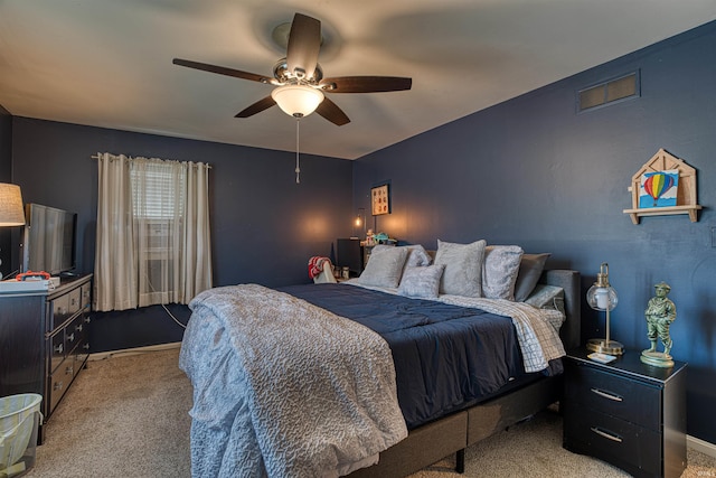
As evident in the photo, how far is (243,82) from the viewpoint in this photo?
2729 mm

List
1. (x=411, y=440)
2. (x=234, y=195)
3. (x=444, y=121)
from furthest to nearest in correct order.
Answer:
(x=234, y=195) > (x=444, y=121) > (x=411, y=440)

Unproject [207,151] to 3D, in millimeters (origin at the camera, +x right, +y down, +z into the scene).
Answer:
(-1909, -1107, 4320)

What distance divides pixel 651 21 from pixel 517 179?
4.42 ft

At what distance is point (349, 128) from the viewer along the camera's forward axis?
12.8 feet

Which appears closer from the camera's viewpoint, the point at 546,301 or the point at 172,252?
the point at 546,301

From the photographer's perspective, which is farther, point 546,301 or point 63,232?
point 63,232

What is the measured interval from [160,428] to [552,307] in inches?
112

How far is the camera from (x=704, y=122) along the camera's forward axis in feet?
6.77

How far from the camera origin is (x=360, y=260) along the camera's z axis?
4.64m

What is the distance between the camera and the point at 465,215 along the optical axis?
11.7 feet

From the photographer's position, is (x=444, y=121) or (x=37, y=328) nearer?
(x=37, y=328)

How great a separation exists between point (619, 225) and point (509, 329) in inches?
47.7

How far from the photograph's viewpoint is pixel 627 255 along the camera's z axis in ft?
7.80

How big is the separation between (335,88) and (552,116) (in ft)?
6.19

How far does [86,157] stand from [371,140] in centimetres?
325

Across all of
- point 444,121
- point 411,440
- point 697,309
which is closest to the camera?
point 411,440

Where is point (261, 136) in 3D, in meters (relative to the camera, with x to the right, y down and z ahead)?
(-1.18, -1.25, 4.15)

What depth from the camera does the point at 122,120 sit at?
356 cm

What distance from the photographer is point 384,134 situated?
4.15 m

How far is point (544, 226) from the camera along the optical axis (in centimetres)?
289

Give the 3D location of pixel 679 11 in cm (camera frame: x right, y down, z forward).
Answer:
(181, -128, 192)

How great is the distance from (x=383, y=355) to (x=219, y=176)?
3.69 meters
